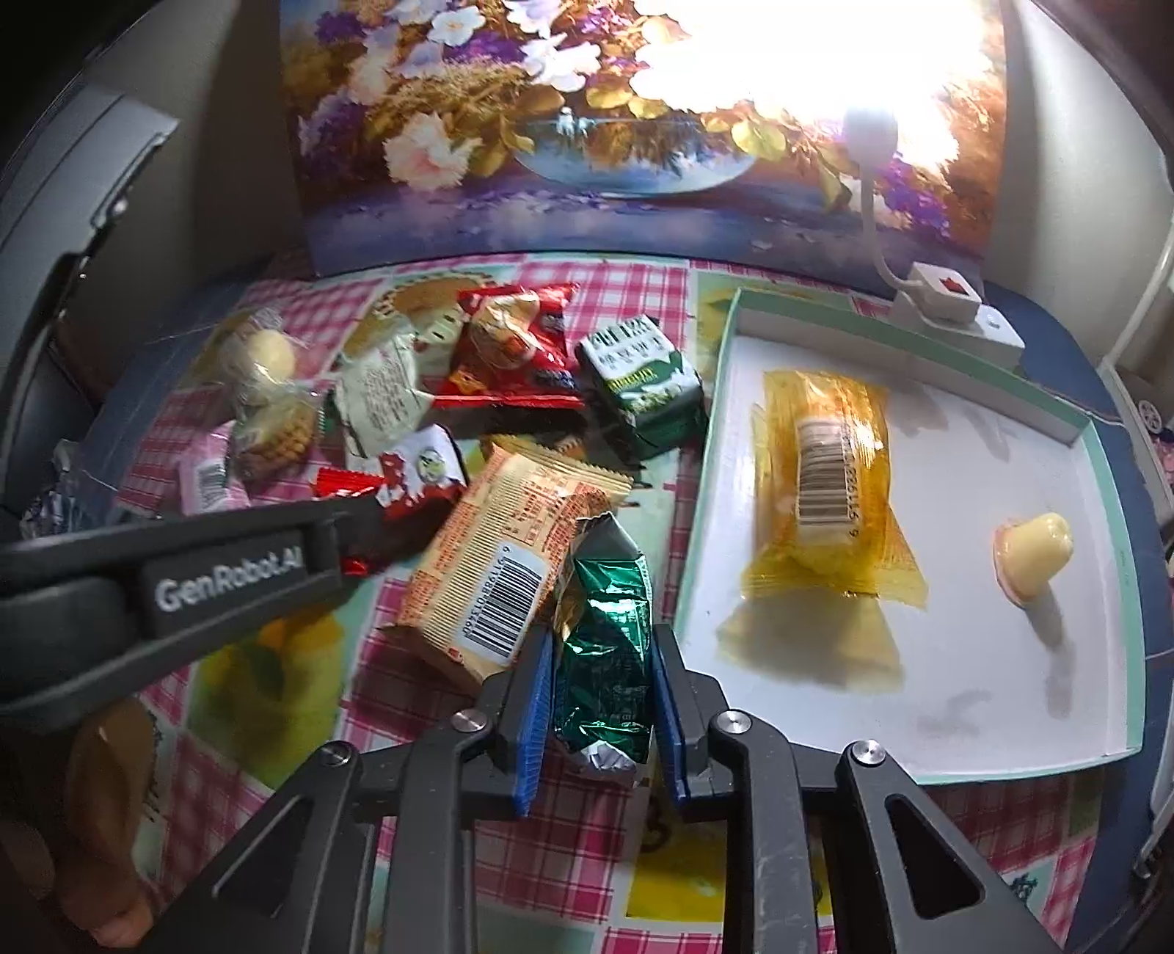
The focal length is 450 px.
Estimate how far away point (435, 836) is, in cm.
4.8
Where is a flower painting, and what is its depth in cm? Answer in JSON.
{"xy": [690, 137], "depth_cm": 21.9}
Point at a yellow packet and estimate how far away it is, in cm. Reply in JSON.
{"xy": [825, 525], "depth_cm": 13.9}
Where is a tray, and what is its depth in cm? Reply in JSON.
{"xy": [808, 657], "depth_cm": 15.6}
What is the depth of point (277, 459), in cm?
21.0
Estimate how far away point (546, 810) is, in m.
0.14
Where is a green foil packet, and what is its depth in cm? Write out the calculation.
Pixel: (605, 588)
Opposite edges: (562, 646), (649, 647)
Size in pixels = sqrt((649 - 562)^2 + (647 - 646)^2) = 87 px
Actual size: about 2.1 cm
Depth = focal length * actual size / size in pixels = 450 * 2.1 / 87 = 10.9 cm
